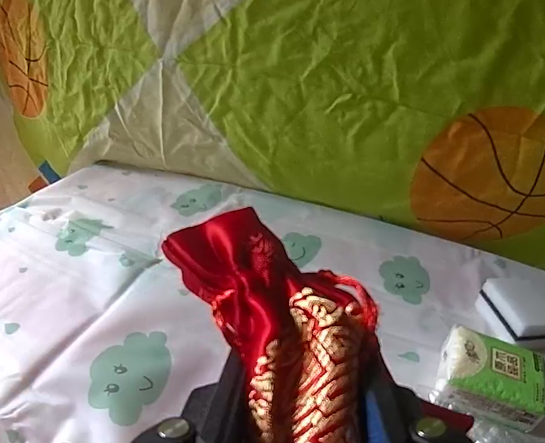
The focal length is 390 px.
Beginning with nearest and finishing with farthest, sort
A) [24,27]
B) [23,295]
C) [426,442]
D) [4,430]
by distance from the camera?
[426,442]
[4,430]
[23,295]
[24,27]

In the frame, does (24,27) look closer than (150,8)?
No

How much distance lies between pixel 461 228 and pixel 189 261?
0.976 feet

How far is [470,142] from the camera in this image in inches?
11.21

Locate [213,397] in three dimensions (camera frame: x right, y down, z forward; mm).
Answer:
(-15, 44, 89)

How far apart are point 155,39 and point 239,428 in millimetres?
352

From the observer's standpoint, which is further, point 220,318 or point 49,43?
point 49,43

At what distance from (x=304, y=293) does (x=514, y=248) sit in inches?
12.45

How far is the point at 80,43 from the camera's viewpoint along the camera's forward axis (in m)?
0.360

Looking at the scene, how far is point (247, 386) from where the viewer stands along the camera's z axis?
9.5 cm

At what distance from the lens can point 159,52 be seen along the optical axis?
1.112 feet

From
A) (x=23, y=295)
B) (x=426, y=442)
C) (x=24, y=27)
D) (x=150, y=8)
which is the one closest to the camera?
(x=426, y=442)

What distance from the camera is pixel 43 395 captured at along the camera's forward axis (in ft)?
0.547

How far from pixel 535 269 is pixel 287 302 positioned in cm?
33.9

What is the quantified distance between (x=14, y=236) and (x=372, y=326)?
1.078 feet

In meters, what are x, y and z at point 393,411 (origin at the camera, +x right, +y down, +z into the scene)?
(0.028, 0.044, 0.080)

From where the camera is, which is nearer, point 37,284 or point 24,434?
point 24,434

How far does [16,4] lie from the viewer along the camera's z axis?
0.357m

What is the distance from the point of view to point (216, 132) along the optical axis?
1.199 feet

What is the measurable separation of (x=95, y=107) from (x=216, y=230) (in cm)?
34.7

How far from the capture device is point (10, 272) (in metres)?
0.254

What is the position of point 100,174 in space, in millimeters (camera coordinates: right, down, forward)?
(-205, -58, 429)

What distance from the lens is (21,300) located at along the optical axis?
0.754 ft
